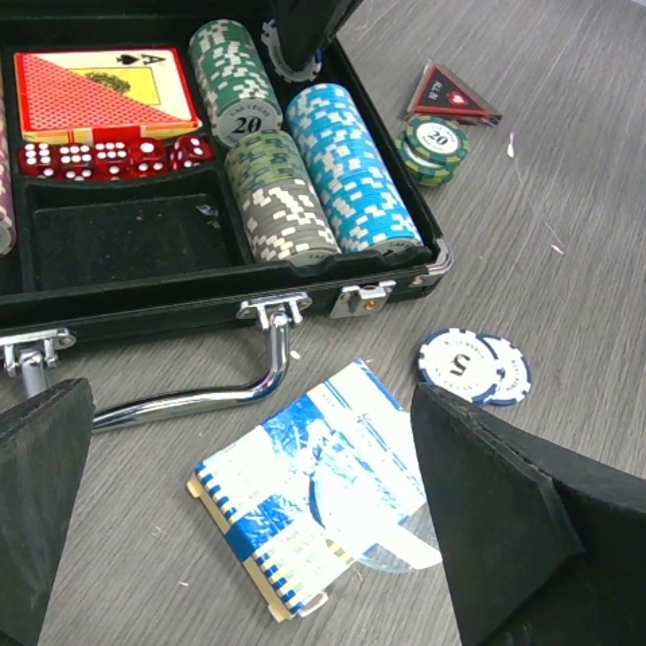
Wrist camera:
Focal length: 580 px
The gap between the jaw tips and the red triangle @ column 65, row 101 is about 231 millimeters.
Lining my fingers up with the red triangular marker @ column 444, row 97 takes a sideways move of 131 millimeters to the right.
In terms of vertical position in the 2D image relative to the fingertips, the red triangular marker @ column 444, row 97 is further up.
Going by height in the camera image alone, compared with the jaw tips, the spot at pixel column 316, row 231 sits higher.
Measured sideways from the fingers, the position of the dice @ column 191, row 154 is 33 millimeters to the left.
